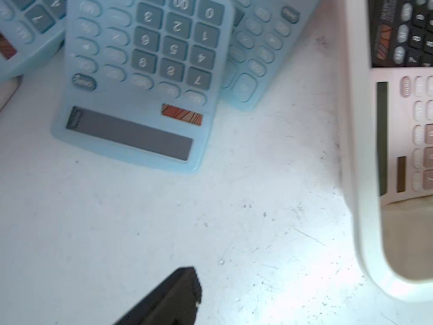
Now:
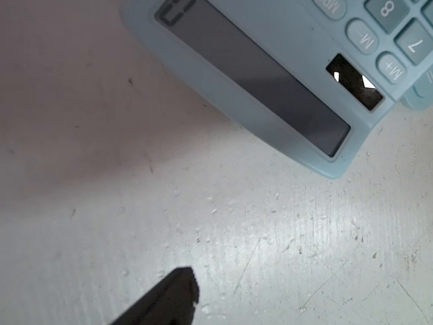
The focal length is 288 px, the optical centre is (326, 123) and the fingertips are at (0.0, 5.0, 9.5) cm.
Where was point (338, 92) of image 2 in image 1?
[175, 123]
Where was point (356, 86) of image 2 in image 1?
[183, 115]
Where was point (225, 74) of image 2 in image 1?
[110, 140]
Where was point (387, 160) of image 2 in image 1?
[249, 149]
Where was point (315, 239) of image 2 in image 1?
[214, 214]
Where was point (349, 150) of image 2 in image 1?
[196, 152]
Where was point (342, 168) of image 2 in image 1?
[194, 164]
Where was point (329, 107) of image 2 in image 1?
[174, 133]
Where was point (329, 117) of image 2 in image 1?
[177, 138]
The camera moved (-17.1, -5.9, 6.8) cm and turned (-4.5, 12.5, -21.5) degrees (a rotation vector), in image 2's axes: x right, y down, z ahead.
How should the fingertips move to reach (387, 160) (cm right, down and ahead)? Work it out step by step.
Match in image 1: (249, 149)
Lens distortion: small
With the camera's turn undone = (249, 149) rotated by (4.5, -12.5, 21.5) degrees = (177, 83)
Disparity in x = 177 - 387 = -210 px
Pixels from centre = 177 - 326 = -149 px
Depth = (focal length * move right - pixels from centre * move ahead) / disparity = (288 * (-17.1) - (-149) * 6.8) / (-210) = (-4924.8 - (-1013.2)) / (-210) = -3911.6 / (-210) = 18.6 cm
Right of the camera ≈ 3.9 cm
Down from the camera ≈ 2.2 cm
Offset = (right, down, depth) - fingertips = (3.9, 2.2, 18.6) - (0.0, 5.0, 9.5) = (3.9, -2.8, 9.1) cm
Between the fingers? no
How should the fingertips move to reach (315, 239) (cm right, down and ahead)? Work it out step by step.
Match in image 1: (214, 214)
Lens distortion: small
With the camera's turn undone = (214, 214) rotated by (4.5, -12.5, 21.5) degrees = (112, 135)
Disparity in x = 112 - 315 = -203 px
Pixels from centre = 112 - 326 = -214 px
Depth = (focal length * move right - pixels from centre * move ahead) / disparity = (288 * (-17.1) - (-214) * 6.8) / (-203) = (-4924.8 - (-1455.2)) / (-203) = -3469.6 / (-203) = 17.1 cm
Right of the camera ≈ -0.6 cm
Down from the camera ≈ 6.4 cm
Offset = (right, down, depth) - fingertips = (-0.6, 6.4, 17.1) - (0.0, 5.0, 9.5) = (-0.6, 1.4, 7.6) cm
Between the fingers? no
